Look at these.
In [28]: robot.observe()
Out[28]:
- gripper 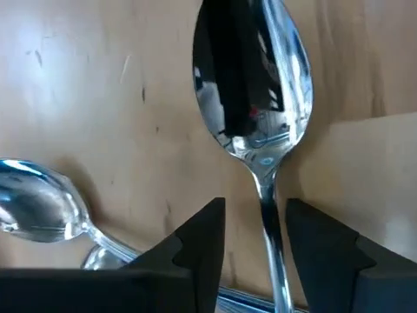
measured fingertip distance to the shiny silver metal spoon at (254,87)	1.9 in
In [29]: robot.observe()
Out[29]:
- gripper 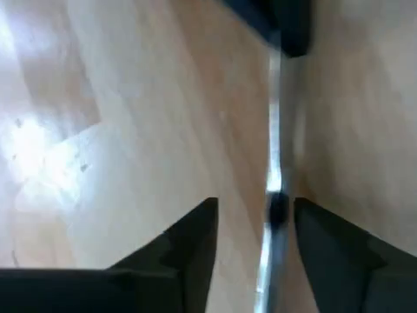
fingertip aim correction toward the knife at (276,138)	0.3 in to the right; 0.9 in up
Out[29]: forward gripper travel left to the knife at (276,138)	0.7 in
